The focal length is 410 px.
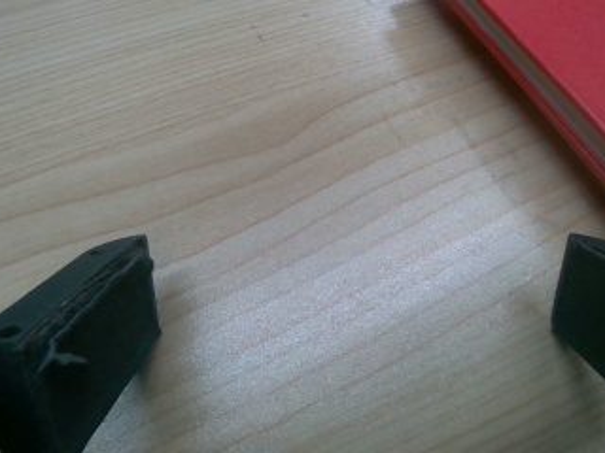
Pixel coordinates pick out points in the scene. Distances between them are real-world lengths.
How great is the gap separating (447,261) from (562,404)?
0.04m

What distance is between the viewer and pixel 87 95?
13.1cm

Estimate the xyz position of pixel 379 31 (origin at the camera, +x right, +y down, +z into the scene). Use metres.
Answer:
(0.026, -0.067, 0.140)

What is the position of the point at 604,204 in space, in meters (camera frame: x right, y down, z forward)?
(0.081, -0.006, 0.108)

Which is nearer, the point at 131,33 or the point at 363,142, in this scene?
the point at 363,142

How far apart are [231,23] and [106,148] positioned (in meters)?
0.06

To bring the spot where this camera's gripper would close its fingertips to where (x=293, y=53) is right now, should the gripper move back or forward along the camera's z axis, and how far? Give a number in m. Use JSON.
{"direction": "forward", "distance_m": 0.023}

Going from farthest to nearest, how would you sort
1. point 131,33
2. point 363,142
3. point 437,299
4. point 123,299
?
point 131,33 → point 363,142 → point 437,299 → point 123,299

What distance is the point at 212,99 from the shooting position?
0.13 m

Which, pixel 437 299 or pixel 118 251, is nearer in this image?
pixel 118 251

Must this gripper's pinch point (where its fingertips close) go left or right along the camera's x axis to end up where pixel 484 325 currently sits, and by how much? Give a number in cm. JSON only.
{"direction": "right", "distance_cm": 3.1}

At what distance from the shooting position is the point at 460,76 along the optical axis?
130mm

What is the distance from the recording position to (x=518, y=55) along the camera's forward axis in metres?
0.11

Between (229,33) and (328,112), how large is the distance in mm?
49

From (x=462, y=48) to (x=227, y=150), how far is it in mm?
85

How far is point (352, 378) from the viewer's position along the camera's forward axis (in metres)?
0.09

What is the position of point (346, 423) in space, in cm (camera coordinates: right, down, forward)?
(1.0, 4.3, 8.8)

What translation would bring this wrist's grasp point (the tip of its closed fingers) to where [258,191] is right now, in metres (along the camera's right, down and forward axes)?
(-0.024, -0.017, 0.000)

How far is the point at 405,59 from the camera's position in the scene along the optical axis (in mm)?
134

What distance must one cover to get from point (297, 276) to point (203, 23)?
0.327 feet

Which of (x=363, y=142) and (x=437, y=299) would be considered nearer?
(x=437, y=299)

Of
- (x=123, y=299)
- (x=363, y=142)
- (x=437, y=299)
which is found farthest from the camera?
(x=363, y=142)

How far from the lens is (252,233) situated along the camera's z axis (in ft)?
0.35

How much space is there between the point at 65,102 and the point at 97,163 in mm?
28

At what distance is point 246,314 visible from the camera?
99mm

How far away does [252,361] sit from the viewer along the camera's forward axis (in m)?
0.09

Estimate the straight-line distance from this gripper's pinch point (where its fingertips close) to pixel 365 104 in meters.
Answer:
0.05
